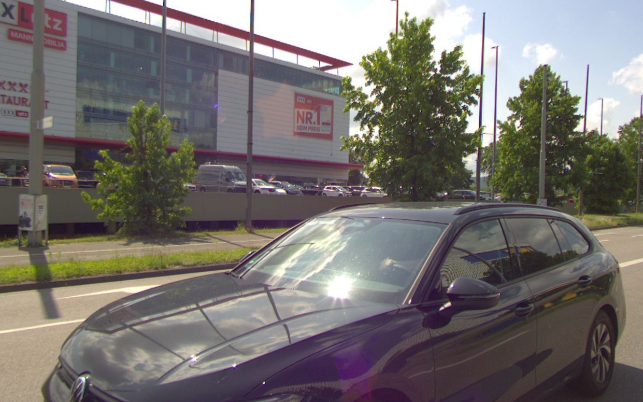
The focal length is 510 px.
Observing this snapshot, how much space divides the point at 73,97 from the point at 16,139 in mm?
10816

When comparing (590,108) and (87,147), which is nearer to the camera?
(590,108)

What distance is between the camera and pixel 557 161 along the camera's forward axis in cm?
3894

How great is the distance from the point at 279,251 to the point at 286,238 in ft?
0.37

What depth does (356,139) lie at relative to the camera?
89.6 feet

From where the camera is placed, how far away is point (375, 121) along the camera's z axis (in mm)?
26644

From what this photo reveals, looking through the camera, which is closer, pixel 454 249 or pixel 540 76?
pixel 454 249

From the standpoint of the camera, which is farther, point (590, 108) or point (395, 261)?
point (590, 108)

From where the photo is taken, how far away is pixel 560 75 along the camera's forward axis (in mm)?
36949

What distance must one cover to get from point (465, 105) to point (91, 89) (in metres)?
60.3

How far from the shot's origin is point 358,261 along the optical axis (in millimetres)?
4586

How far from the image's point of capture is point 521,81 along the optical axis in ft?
126

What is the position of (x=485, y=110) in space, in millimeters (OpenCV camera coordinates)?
(9138, -4876, 29774)

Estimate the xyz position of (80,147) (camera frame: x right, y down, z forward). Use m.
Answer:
(-33.44, -7.22, 68.77)

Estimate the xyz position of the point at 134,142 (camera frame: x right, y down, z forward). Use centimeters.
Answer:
(-613, -183, 1642)

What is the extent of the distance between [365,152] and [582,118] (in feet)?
66.5

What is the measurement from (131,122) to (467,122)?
14594 millimetres

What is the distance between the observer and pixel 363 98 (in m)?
26.9

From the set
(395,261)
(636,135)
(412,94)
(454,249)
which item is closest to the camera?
(454,249)

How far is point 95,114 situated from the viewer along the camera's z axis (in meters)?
71.1

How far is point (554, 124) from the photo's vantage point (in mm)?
36295

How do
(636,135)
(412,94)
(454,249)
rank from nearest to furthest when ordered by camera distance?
1. (454,249)
2. (412,94)
3. (636,135)

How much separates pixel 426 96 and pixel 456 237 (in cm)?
2303
